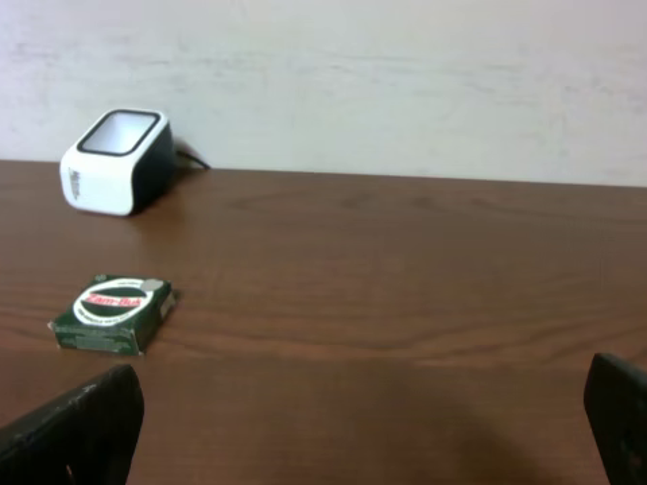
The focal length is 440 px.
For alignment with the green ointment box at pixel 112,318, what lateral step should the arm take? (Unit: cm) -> 17.5 centimetres to the left
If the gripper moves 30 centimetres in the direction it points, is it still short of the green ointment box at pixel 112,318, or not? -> no
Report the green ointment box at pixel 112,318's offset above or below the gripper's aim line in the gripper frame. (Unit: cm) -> 11.1 centimetres down
